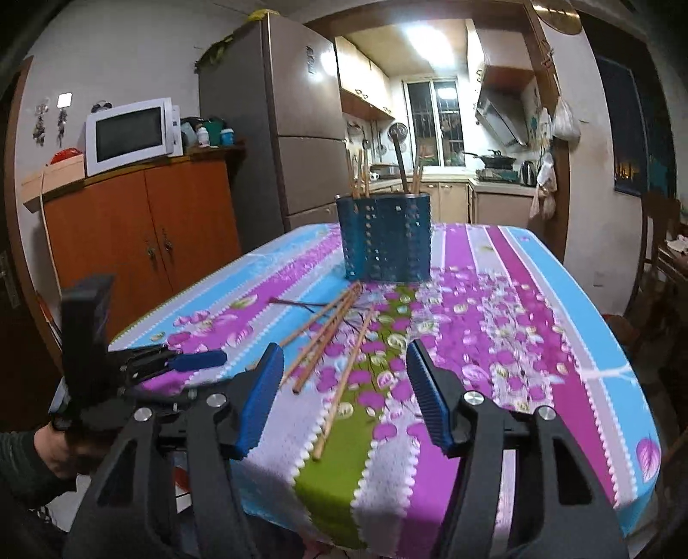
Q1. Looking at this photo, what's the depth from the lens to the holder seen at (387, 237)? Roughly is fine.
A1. 39 cm

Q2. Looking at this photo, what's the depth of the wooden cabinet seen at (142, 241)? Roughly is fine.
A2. 72 cm

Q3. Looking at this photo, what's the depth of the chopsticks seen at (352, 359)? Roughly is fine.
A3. 27 cm

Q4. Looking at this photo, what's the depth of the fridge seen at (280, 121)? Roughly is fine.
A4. 93 cm

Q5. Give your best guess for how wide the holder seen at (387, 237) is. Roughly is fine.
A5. 14 cm

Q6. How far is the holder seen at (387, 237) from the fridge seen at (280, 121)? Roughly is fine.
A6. 88 cm

